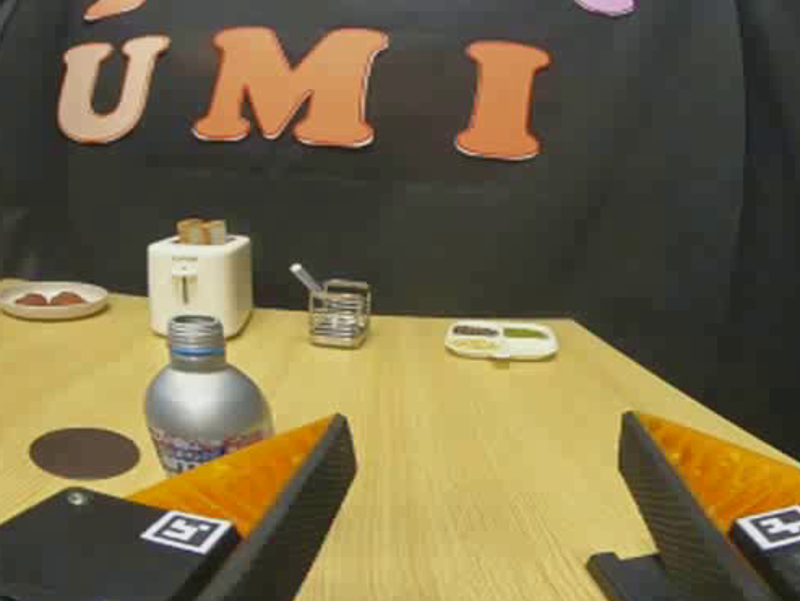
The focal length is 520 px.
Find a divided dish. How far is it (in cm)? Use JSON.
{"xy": [502, 340], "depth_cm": 78.2}
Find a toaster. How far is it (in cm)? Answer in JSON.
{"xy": [198, 283], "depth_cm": 66.9}
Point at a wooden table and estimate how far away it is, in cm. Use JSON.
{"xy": [458, 512], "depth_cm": 32.5}
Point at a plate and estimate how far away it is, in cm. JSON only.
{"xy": [54, 301], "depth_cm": 71.0}
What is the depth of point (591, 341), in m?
0.851
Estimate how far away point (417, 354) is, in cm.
74.8
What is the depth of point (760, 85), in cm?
90.8
